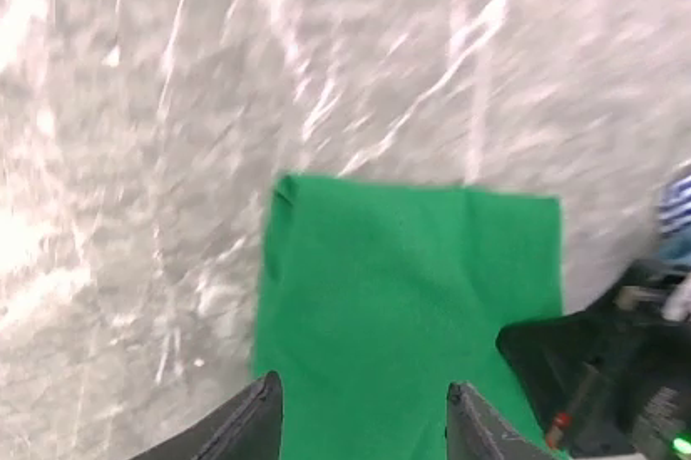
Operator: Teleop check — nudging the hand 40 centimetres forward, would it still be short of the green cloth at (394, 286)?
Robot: no
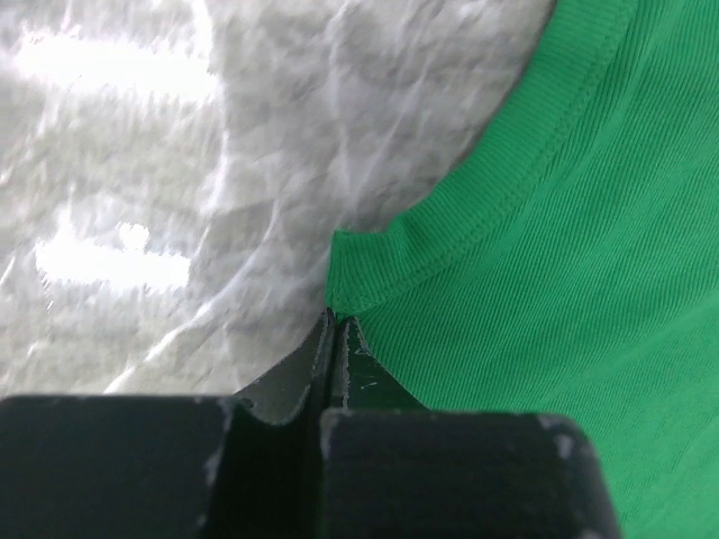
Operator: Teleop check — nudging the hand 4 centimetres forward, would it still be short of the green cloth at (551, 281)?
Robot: no
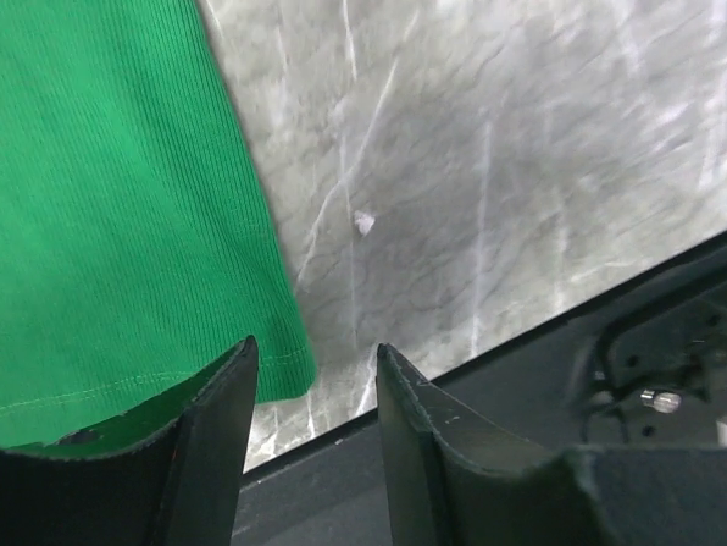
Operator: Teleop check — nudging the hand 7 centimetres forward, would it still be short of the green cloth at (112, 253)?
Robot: no
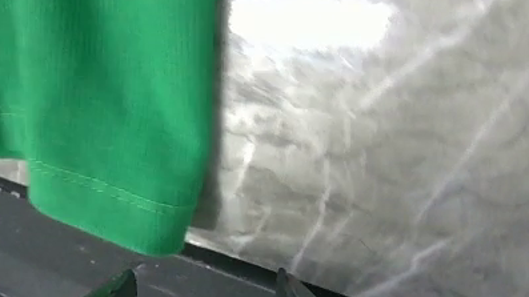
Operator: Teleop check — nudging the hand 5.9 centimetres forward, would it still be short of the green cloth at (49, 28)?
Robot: no
